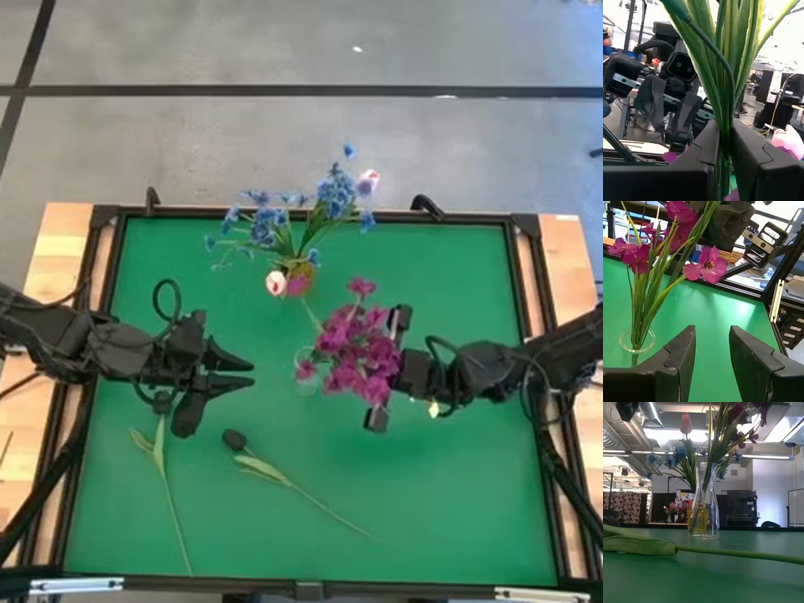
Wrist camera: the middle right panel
Prompt: The point at (649, 292) and the point at (740, 316): which is further from the camera?
Response: point at (740, 316)

Prompt: What's the camera's distance to the point at (716, 313) in inches? Leave out the unit.
Response: 22.9

Prompt: Range to the point at (799, 351) in inches? Leave out the unit.
Response: 76.7

Prompt: How much greater is the camera distance to the point at (754, 314) than to the point at (717, 360) in inches? Leave out the unit.
Response: 8.2

Prompt: If you measured straight from the point at (799, 351) to the point at (747, 306) with a ruler, what would you get in inches? Leave out the unit.
Response: 63.9

Prompt: How far away does the point at (747, 306) sit from the point where this was shot in inches? Leave out the unit.
Response: 26.2

Prompt: Give the 3D distance separating the point at (717, 360) and the point at (754, 314). Answer in inches. Leave out the unit.
Response: 10.7

